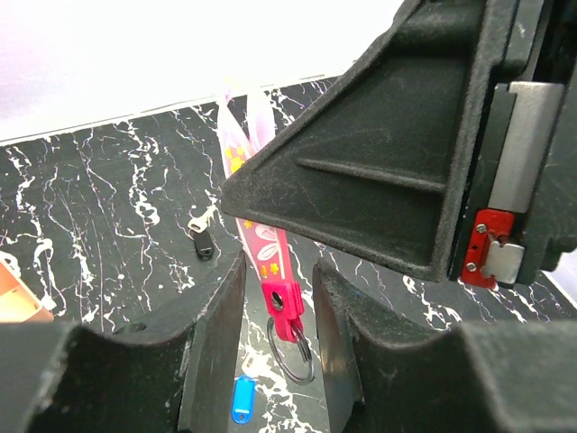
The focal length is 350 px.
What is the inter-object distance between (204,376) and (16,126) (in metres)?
0.587

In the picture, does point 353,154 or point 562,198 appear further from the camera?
point 353,154

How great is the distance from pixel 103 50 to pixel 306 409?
543mm

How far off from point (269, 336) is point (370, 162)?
337 mm

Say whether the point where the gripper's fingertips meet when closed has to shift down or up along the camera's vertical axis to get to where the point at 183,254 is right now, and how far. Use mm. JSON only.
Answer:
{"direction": "down", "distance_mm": 28}

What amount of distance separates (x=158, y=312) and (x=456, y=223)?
79mm

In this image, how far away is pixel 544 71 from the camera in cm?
8.5

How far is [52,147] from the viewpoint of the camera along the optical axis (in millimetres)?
506

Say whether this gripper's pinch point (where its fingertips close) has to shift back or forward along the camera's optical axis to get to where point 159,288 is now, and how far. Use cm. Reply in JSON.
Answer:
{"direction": "forward", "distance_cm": 28.3}

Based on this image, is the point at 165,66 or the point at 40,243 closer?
the point at 40,243

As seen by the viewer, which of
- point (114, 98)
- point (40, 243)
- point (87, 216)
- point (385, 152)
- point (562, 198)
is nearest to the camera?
point (562, 198)

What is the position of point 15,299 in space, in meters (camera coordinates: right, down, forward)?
(-0.295, 0.089, 0.387)

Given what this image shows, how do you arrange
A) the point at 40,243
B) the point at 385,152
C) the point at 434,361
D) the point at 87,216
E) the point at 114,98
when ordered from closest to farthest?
the point at 434,361 < the point at 385,152 < the point at 40,243 < the point at 87,216 < the point at 114,98

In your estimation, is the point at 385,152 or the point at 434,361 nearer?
the point at 434,361

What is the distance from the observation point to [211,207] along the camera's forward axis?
1.682 ft

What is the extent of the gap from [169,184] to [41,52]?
23.2 centimetres

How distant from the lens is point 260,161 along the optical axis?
0.121 m

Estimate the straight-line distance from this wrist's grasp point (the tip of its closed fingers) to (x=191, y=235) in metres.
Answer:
0.353

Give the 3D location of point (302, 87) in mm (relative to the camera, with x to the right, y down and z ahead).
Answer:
(42, -268, 719)

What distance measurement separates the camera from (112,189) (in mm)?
492

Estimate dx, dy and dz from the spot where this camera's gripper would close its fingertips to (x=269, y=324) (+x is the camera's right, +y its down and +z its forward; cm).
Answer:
(-1.3, 10.2, 25.7)

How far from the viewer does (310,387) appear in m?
0.411

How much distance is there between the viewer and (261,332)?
0.432 m

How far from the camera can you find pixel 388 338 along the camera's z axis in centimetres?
6.6

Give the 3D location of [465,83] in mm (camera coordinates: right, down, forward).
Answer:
(45, -33, 87)

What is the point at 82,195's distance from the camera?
18.76 inches
